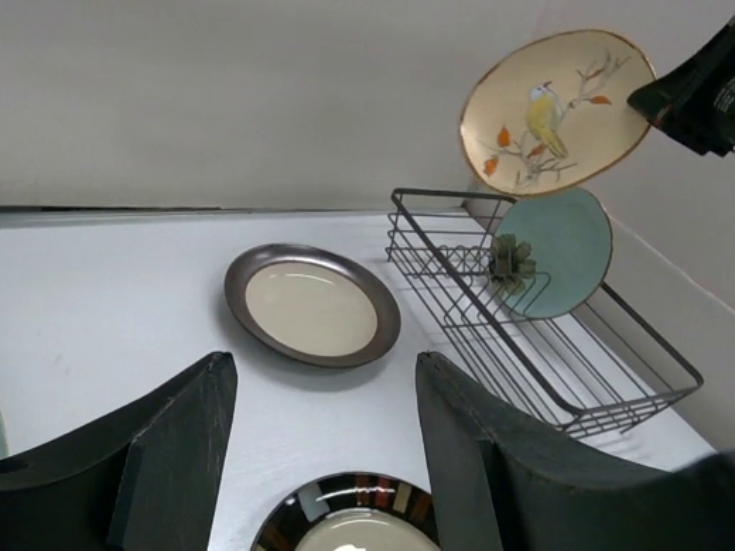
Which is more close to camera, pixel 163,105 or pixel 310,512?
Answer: pixel 310,512
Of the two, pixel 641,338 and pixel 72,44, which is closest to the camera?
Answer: pixel 72,44
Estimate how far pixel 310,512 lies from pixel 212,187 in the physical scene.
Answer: approx. 0.509 meters
